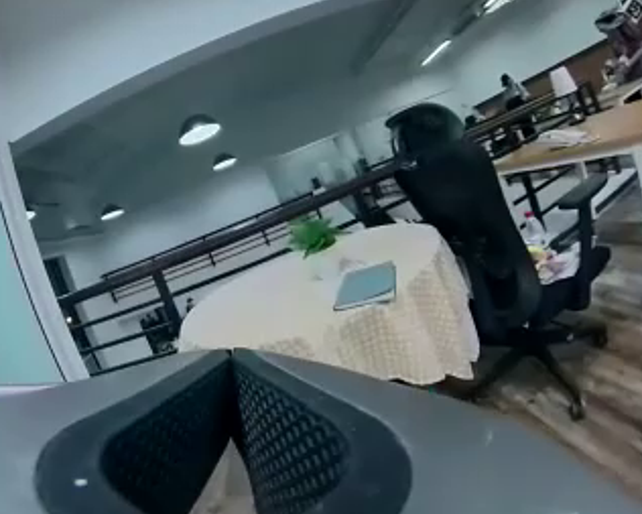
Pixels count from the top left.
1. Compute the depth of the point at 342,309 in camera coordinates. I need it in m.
0.744 metres.
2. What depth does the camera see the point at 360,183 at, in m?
1.834 metres.
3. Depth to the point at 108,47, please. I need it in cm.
133.6 centimetres.
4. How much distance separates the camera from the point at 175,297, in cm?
183.7 centimetres.
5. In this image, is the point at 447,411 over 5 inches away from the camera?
Nope.
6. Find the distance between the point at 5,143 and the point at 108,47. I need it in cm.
97.2 centimetres.
